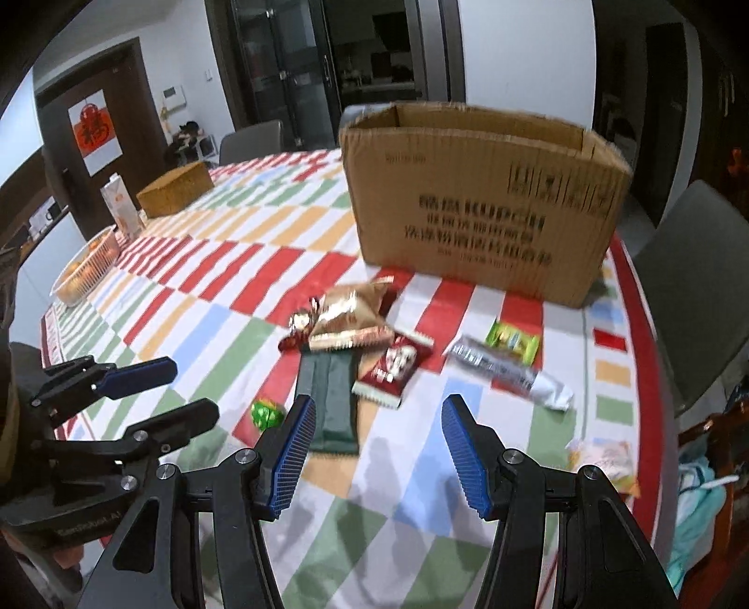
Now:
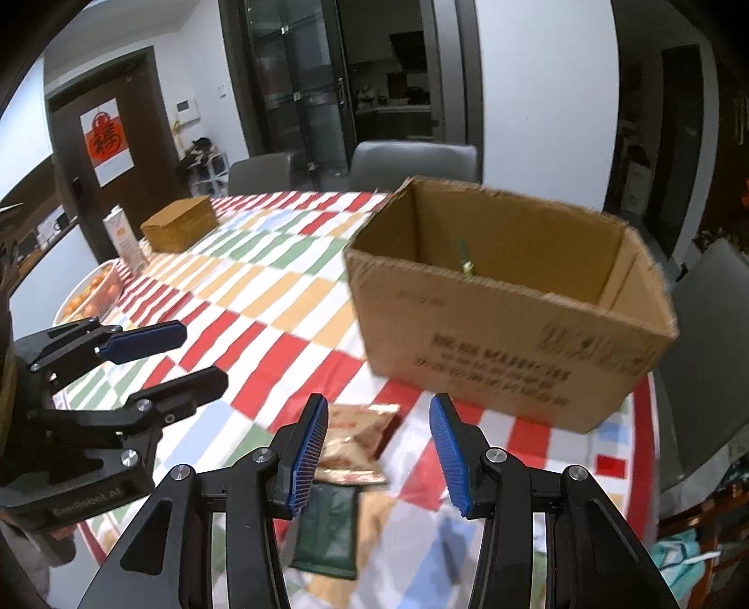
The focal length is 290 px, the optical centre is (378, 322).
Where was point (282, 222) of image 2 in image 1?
[275, 175]
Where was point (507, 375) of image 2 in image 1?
[489, 231]
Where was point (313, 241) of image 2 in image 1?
[306, 184]
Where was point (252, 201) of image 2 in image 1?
[244, 165]
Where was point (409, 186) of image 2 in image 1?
[392, 108]
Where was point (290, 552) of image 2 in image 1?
hidden
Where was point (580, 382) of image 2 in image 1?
[556, 229]
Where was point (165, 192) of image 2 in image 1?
[155, 176]
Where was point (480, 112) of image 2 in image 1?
[461, 82]
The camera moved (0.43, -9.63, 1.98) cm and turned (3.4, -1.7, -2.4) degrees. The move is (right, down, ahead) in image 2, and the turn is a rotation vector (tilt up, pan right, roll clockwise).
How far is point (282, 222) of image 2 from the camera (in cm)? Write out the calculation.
In image 1: (275, 175)
Lens distortion: too large to triangulate
Depth by eye: about 60.4 cm
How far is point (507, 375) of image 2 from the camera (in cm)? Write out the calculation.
In image 1: (489, 231)
Lens distortion: too large to triangulate
Depth by eye: about 19.6 cm
